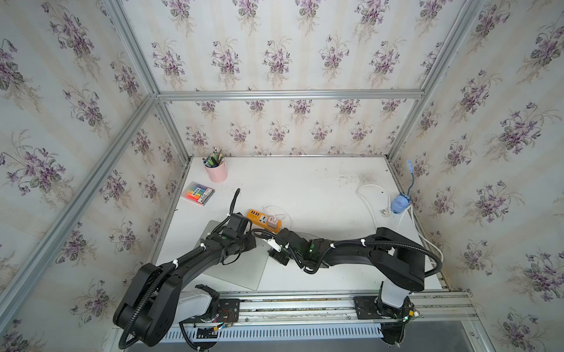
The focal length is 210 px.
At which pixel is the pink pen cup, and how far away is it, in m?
(219, 174), 1.062 m
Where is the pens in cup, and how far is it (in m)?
(213, 161), 1.022 m
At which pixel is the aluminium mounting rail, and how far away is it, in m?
(443, 304), 0.767 m
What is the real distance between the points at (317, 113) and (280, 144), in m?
0.27
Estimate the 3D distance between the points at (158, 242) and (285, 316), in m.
0.63
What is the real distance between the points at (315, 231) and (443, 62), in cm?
84.9
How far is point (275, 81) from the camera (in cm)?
95.4
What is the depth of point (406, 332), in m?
0.70
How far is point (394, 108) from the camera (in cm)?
104.8
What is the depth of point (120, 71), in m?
0.76
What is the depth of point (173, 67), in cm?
88.1
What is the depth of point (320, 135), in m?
1.18
